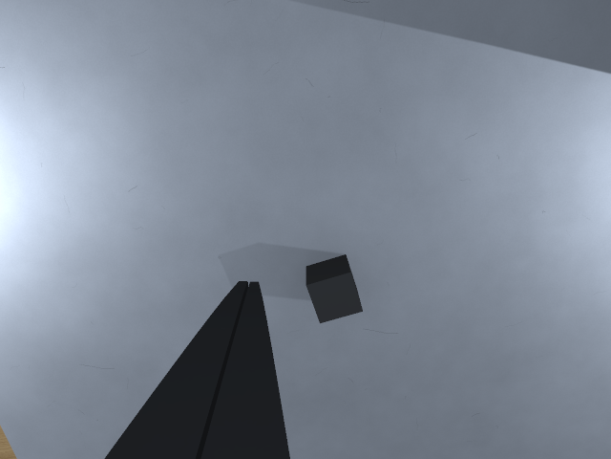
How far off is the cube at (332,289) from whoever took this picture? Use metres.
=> The camera's distance to the cube at (332,289) comes out to 0.256 m.
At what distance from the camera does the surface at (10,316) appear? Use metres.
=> The distance from the camera to the surface at (10,316) is 0.296 m.
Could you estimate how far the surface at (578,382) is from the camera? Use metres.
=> Looking through the camera, the surface at (578,382) is about 0.315 m away.
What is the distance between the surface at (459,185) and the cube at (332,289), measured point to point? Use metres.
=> The distance of the surface at (459,185) from the cube at (332,289) is about 0.106 m.
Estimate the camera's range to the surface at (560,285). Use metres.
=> The camera's distance to the surface at (560,285) comes out to 0.288 m.
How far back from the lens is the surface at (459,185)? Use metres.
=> The surface at (459,185) appears at a camera distance of 0.265 m.
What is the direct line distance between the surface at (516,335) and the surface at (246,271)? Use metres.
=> The 3D distance between the surface at (516,335) and the surface at (246,271) comes to 0.203 m.
